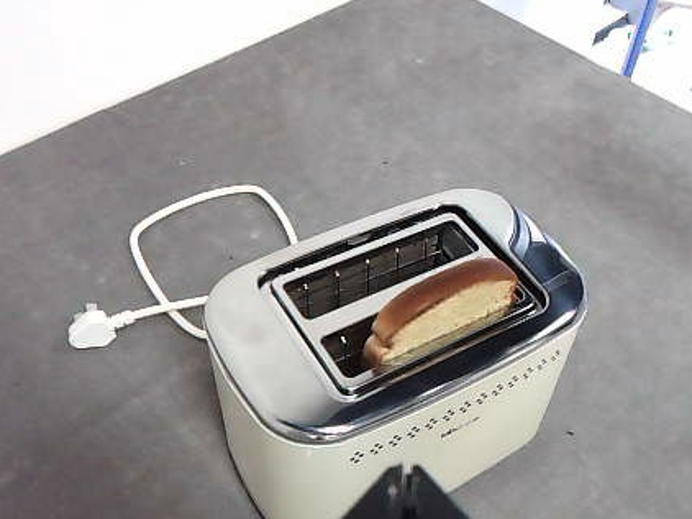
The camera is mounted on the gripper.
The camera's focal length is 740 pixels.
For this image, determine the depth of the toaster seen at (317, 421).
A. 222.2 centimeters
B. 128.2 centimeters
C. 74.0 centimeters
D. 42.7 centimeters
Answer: D. 42.7 centimeters
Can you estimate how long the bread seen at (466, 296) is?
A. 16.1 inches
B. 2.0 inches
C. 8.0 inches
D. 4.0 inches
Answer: D. 4.0 inches
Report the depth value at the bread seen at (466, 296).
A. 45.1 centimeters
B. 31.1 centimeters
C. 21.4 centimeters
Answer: A. 45.1 centimeters
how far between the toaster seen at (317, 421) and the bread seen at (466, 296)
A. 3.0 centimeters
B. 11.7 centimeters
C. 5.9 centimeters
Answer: B. 11.7 centimeters
